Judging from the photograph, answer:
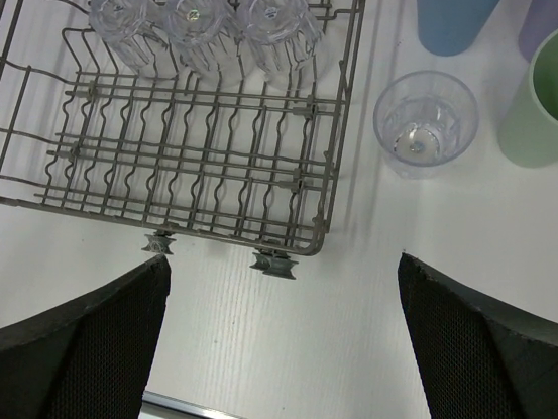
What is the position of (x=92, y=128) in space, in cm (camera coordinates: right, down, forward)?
(-23.8, -10.3, 50.5)

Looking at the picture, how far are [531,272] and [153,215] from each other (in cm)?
39.3

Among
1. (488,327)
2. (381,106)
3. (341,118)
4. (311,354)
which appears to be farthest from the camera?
(341,118)

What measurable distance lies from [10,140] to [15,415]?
58.6cm

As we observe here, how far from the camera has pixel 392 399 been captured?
0.374 m

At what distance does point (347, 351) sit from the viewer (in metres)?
0.390

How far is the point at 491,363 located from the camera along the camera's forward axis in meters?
0.080

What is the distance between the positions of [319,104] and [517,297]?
27.7 cm

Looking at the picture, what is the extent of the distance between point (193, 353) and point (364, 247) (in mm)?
217

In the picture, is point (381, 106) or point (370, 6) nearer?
point (381, 106)

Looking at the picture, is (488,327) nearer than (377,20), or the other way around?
(488,327)

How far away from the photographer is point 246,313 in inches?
16.59

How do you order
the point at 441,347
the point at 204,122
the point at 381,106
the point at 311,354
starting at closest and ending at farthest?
the point at 441,347 < the point at 381,106 < the point at 311,354 < the point at 204,122

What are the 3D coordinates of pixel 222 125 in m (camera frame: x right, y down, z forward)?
(-0.066, -0.098, 0.461)

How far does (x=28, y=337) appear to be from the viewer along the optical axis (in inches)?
2.98

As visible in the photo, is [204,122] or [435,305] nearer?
[435,305]

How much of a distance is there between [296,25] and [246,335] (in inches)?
12.26

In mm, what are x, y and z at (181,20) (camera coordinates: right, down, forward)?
(-97, -187, 390)

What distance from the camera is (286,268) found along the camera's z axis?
12.98 inches

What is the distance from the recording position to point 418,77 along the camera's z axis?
331mm

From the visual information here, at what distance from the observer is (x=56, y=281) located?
1.597ft

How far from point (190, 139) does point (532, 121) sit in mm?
346

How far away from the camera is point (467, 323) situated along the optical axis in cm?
9.1
